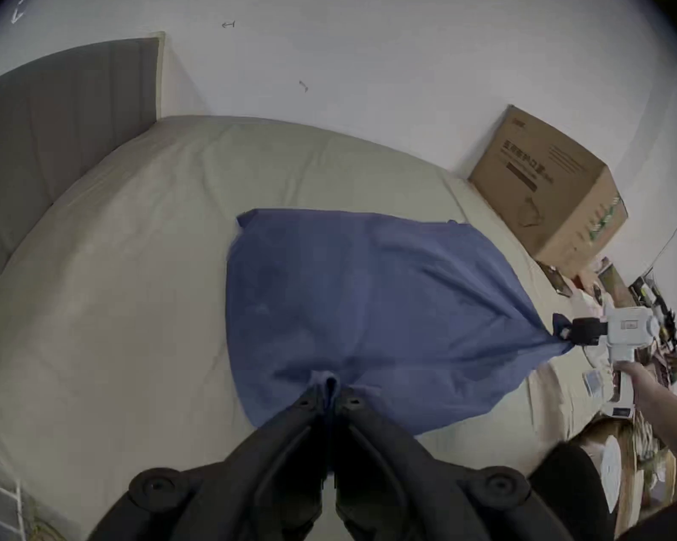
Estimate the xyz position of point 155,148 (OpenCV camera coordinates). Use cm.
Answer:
(-46.6, -33.0, 46.1)

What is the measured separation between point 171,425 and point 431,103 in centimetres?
126.3

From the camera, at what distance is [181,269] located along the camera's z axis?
25.9 centimetres

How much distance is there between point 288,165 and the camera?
0.537 meters

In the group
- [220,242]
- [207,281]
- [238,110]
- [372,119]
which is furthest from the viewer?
[372,119]

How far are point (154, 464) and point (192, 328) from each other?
0.142 metres

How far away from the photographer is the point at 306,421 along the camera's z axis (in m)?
0.075

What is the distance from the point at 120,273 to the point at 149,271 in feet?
0.147

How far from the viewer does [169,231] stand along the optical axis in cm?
29.2

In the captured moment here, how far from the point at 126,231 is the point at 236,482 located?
15.05 inches

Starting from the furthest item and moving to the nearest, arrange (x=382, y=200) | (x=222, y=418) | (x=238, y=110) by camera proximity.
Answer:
(x=238, y=110), (x=382, y=200), (x=222, y=418)

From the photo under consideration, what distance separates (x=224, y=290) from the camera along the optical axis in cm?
25.8

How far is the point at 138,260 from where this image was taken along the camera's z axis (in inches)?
9.63

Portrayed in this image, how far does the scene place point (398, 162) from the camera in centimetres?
84.2

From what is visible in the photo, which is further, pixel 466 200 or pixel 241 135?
pixel 466 200

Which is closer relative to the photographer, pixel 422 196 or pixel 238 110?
pixel 422 196

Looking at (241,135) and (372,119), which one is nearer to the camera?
(241,135)

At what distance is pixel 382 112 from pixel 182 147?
2.608ft

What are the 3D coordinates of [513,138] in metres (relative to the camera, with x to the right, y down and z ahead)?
(0.843, -0.650, 0.867)

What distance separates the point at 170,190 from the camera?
1.170 feet

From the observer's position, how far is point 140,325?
0.195 metres

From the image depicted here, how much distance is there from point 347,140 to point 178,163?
2.107 feet

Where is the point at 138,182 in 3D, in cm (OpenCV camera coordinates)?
(-38.8, -18.4, 35.0)
